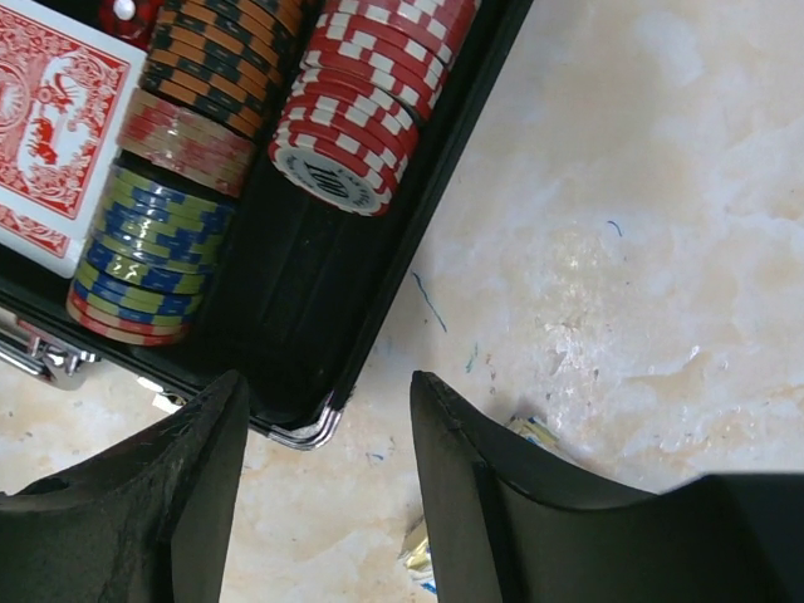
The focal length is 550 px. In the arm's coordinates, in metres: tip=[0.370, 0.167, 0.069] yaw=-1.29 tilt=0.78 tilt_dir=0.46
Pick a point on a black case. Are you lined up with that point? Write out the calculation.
Black case: pixel (310, 275)
Where the gripper would land if it went straight down: (343, 364)
Offset right in the image ≈ -0.015 m
Offset up in the image ≈ 0.026 m
Image right, in the arm's axes = (cos(yaw), sin(yaw)) = (cos(-1.29), sin(-1.29)) = (0.277, -0.961)
Image up, in the arm's axes = (-sin(yaw), cos(yaw)) = (0.961, 0.277)
Move = offset right × image right + offset up × image up = -0.015 × (0.277, -0.961) + 0.026 × (0.961, 0.277) = (0.021, 0.022) m
Goal = tip + move = (0.370, 0.167) + (0.021, 0.022) = (0.391, 0.189) m
Distance to move = √(0.021² + 0.022²) = 0.030 m
Lined up (within 0.02 m)? 0.030 ≥ 0.02, so no
